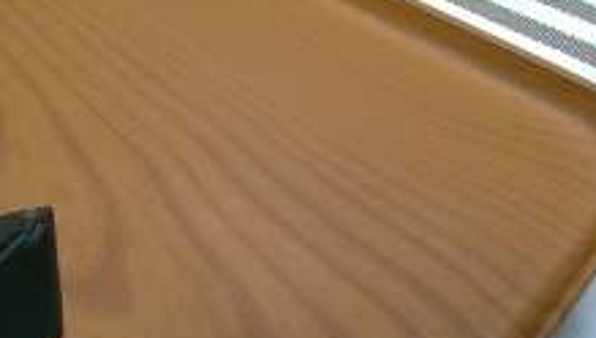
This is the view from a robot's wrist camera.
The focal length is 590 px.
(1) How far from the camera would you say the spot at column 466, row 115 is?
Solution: Maybe 19.8 centimetres.
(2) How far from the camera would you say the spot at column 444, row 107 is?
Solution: Maybe 20.0 centimetres.
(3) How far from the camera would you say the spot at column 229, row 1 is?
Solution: Maybe 24.4 centimetres.
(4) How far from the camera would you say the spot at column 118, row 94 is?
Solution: Maybe 21.2 centimetres.
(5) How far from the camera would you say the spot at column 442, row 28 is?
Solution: Maybe 21.3 centimetres.
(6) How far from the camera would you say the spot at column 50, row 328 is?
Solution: Maybe 8.3 centimetres.
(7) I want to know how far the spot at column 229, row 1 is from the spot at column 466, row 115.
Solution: Around 10.8 centimetres.
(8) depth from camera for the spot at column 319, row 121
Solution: Roughly 19.9 centimetres from the viewpoint.
